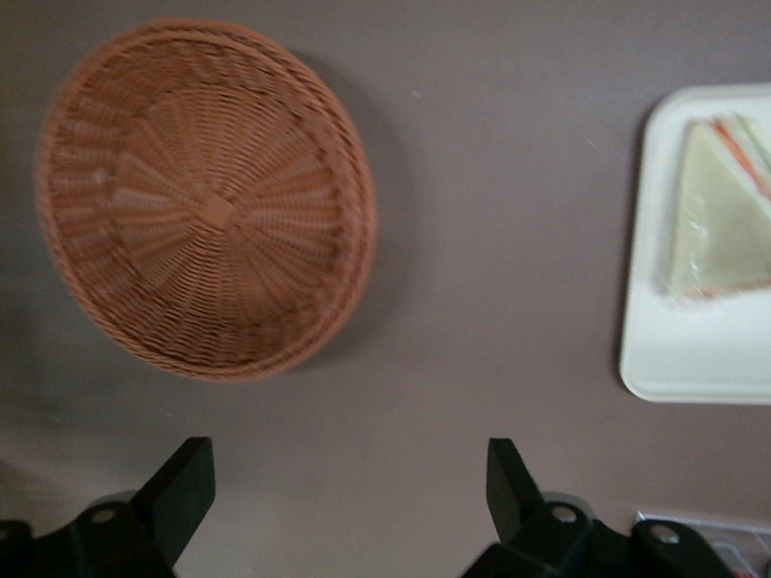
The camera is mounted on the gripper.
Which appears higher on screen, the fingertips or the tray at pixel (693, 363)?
The tray at pixel (693, 363).

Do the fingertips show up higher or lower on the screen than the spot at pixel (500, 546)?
Higher.

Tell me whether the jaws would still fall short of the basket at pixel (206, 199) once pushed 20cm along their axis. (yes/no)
Yes.

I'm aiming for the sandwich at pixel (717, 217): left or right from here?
Right.

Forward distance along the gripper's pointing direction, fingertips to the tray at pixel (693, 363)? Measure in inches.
10.0in.

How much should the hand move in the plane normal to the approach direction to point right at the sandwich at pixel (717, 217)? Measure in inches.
Right: 11.4in, then up: 3.1in.

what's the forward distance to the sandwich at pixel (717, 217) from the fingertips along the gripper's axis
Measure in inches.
9.4in.

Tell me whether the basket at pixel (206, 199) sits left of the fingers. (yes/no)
Yes.

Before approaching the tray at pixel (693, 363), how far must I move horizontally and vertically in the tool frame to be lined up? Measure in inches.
Right: 11.5in, then down: 2.1in.

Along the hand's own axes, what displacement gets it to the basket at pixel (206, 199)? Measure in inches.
Left: 6.0in, then up: 3.7in, then forward: 11.0in.

